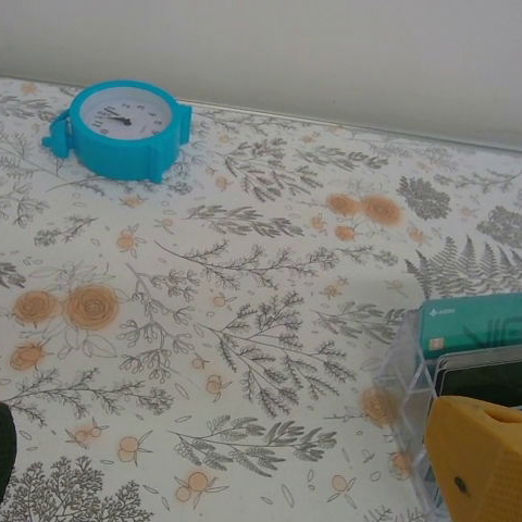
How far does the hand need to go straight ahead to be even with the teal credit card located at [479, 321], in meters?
around 0.171 m
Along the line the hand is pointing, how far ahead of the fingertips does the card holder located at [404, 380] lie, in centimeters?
around 15.3 cm
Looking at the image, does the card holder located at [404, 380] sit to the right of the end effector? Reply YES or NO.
YES
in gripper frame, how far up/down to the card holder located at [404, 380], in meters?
down: 0.121 m
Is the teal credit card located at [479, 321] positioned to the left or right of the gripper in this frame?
right
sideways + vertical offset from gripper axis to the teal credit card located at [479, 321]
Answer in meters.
right: 0.176 m; down: 0.086 m
